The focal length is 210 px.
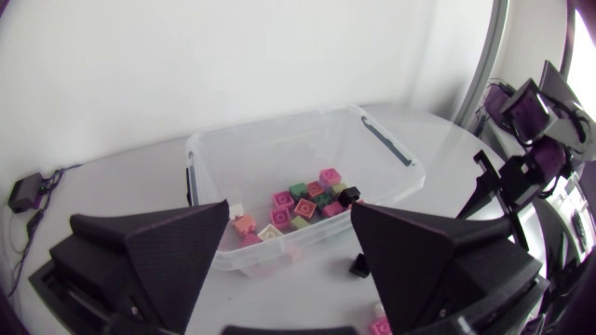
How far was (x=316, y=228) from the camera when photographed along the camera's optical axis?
0.597 ft

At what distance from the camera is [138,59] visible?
0.364 metres

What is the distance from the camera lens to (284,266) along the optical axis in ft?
1.010

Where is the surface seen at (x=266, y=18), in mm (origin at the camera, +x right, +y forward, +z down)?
(-54, 430, -319)

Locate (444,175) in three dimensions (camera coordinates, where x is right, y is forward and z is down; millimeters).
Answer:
(440, 478, 67)

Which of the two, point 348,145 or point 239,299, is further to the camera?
point 348,145

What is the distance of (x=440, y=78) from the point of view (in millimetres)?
828

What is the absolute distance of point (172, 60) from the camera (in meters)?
0.409

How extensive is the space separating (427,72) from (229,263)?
1022mm

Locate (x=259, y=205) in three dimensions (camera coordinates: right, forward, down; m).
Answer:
(-0.057, 0.390, 0.102)

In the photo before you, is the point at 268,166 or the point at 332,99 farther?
the point at 332,99

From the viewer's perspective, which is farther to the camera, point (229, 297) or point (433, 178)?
point (433, 178)

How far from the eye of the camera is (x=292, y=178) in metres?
0.401

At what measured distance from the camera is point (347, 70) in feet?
2.023

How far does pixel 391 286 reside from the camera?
0.218 ft

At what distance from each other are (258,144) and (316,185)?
15.9 centimetres

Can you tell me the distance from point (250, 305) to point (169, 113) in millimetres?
484

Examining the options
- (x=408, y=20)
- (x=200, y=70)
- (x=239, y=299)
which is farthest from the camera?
(x=408, y=20)

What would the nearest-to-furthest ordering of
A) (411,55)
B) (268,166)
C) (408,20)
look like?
(268,166)
(408,20)
(411,55)

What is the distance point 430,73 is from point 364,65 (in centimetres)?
44.2

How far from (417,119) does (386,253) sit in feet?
2.565

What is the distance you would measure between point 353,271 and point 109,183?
58.5 centimetres

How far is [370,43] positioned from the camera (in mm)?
574
